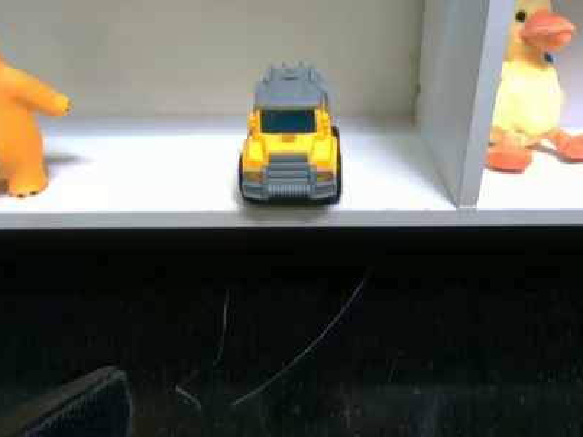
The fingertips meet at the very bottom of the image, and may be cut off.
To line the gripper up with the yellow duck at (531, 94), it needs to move 12.7 centimeters right.
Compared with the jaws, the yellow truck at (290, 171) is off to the left.
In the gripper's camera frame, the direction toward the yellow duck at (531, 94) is up.
